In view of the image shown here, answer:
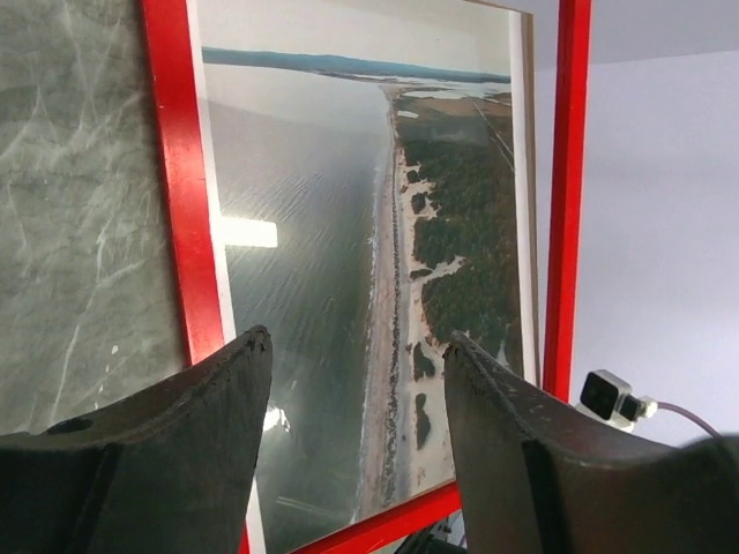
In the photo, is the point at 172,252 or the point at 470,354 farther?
the point at 172,252

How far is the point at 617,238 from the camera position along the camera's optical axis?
2.666ft

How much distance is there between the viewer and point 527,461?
65 millimetres

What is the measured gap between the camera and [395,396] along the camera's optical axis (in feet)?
1.349

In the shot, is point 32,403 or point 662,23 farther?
point 662,23

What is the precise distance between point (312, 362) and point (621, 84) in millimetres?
736

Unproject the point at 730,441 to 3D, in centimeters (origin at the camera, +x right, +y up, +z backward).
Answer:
(2.5, -1.1, -3.4)

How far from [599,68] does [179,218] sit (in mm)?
792

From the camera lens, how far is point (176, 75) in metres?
0.278

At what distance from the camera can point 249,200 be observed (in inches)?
12.74

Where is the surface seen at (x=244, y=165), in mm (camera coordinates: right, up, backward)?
(-79, 71, -319)

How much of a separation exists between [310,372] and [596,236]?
641 mm

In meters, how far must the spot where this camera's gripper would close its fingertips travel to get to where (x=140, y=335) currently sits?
0.177

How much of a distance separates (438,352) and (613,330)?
20.57 inches

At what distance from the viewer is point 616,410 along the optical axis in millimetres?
522

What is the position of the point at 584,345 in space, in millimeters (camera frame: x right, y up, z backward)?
(368, -117, -842)

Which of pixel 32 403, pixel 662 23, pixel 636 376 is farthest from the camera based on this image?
pixel 636 376

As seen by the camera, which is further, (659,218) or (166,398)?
(659,218)

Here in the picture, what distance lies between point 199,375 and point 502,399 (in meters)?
0.061

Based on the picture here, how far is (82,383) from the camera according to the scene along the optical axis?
0.249 metres

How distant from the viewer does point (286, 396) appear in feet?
1.174

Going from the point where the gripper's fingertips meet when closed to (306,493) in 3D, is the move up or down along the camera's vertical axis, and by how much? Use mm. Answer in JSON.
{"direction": "down", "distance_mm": 143}

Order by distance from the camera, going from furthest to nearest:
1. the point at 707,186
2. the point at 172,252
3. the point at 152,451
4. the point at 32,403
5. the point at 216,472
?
the point at 707,186
the point at 172,252
the point at 32,403
the point at 216,472
the point at 152,451

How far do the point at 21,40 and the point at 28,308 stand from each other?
0.116 m

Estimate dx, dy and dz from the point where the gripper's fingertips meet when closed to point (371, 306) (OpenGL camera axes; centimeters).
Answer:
(0.5, -0.5, -24.4)

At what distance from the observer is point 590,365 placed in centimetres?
83.8

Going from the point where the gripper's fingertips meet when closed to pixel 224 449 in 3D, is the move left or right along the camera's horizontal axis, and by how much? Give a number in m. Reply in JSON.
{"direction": "left", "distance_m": 0.026}
